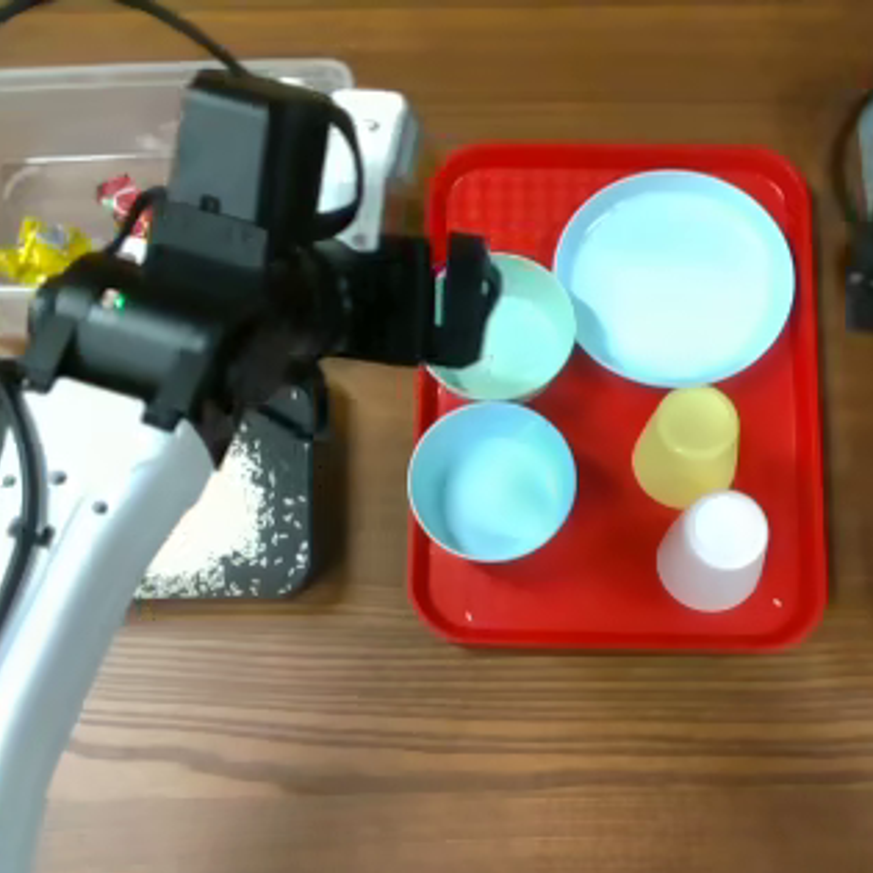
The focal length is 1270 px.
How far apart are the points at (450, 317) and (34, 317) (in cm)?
21.5
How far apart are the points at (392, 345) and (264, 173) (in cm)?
14.3
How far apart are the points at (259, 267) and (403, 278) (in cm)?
11.9
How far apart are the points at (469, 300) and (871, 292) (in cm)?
20.9
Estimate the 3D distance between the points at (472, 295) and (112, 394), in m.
0.22
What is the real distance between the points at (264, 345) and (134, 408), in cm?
6.3
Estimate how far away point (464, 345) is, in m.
0.64
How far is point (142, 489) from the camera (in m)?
0.45
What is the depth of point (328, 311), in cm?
58.0
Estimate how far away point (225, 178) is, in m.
0.50
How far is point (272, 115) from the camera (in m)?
0.49
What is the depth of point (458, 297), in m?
0.63
